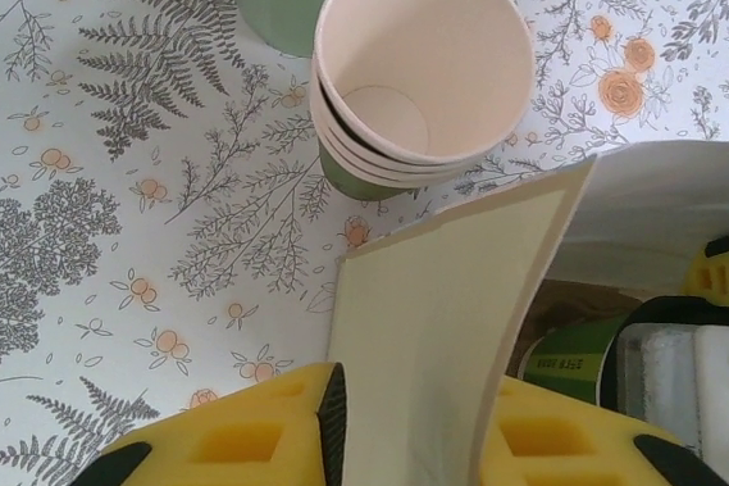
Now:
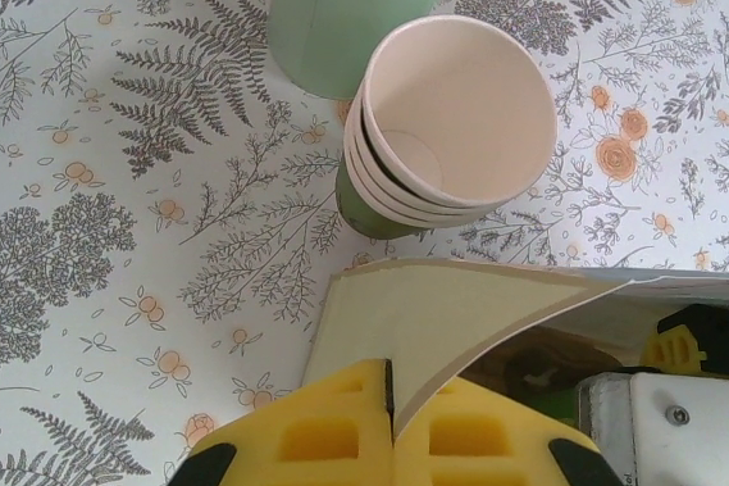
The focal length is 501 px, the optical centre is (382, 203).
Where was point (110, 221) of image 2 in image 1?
[93, 205]
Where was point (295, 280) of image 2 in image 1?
[286, 249]
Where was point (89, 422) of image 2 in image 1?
[94, 405]
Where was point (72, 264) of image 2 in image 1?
[59, 253]
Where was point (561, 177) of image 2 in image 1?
[562, 119]
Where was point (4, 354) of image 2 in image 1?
[4, 346]
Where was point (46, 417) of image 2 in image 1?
[52, 403]
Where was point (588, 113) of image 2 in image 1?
[589, 47]
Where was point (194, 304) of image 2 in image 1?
[186, 282]
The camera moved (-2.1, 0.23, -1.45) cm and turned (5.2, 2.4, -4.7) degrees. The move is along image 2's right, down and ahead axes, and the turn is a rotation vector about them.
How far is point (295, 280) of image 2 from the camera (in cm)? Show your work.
Same point in image 1: (286, 249)
Lens distortion: small
Corrected for the turn = (286, 249) rotated by (-5.2, -2.4, 4.7) degrees = (257, 287)
Disparity in x = 257 - 295 = -38 px
Pixels from centre = 257 - 382 = -125 px
Depth = (focal length × move right - pixels from centre × move ahead) / disparity = (501 × (-2.1) - (-125) × (-1.45)) / (-38) = (-1052.1 - 181.25) / (-38) = -1233.35 / (-38) = 32.5 cm
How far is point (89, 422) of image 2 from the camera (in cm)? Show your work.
Same point in image 1: (94, 405)
Lens distortion: small
Corrected for the turn = (94, 405) rotated by (-5.2, -2.4, 4.7) degrees = (34, 439)
Disparity in x = 34 - 89 = -55 px
Pixels from centre = 34 - 382 = -348 px
Depth = (focal length × move right - pixels from centre × move ahead) / disparity = (501 × (-2.1) - (-348) × (-1.45)) / (-55) = (-1052.1 - 504.6) / (-55) = -1556.7 / (-55) = 28.3 cm
